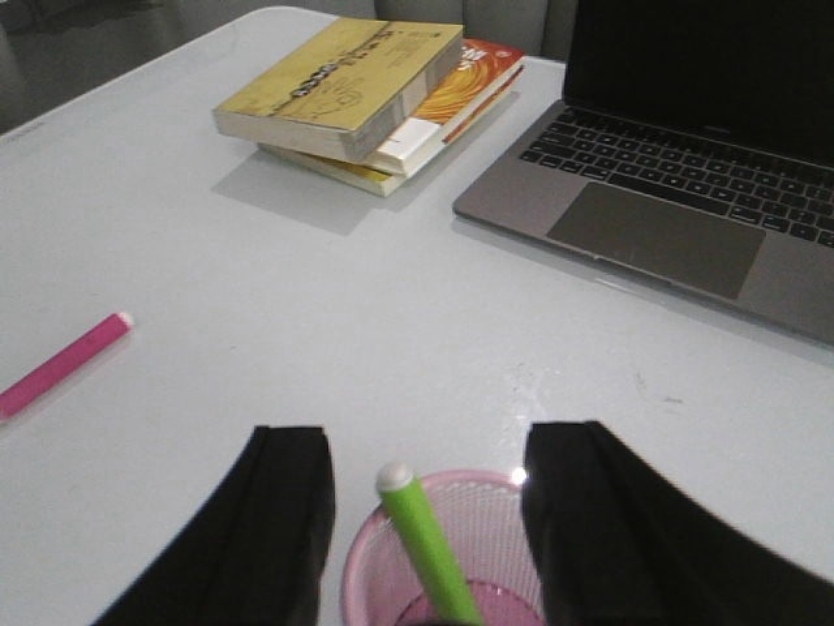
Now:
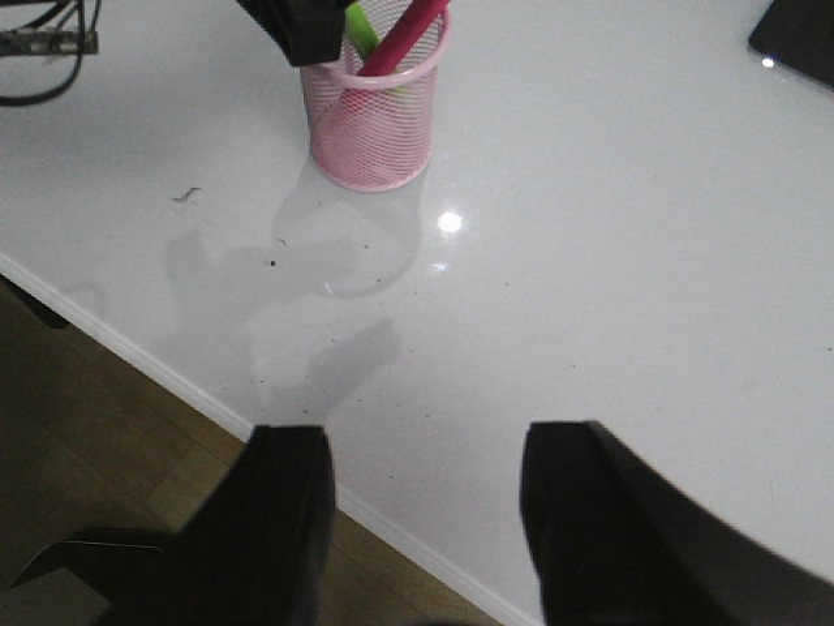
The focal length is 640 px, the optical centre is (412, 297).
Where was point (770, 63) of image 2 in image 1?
out of view
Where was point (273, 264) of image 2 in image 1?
out of view
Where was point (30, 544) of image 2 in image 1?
out of view
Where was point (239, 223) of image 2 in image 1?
out of view
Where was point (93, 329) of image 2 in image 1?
out of view
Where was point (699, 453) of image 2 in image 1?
out of view
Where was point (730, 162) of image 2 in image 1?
out of view
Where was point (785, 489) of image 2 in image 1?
out of view
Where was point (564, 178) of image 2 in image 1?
out of view
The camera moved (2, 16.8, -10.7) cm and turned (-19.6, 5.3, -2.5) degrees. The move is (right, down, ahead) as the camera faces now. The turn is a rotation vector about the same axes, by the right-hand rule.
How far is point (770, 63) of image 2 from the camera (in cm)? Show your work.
Match in image 1: out of view, so can't triangulate
Estimated depth ≈ 48.2 cm
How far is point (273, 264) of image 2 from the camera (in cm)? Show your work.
Match in image 1: out of view, so can't triangulate
Estimated depth ≈ 38.8 cm
